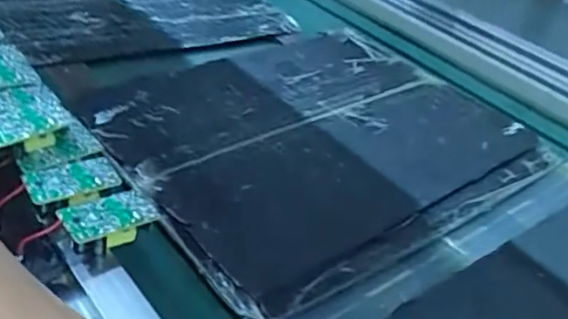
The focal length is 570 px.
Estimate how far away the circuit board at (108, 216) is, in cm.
41.0
